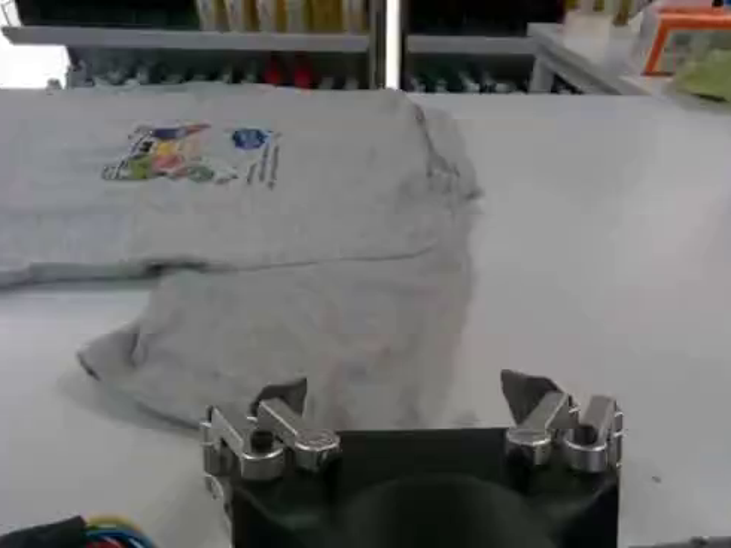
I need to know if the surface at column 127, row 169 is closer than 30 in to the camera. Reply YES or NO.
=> YES
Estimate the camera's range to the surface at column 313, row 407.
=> 241 mm
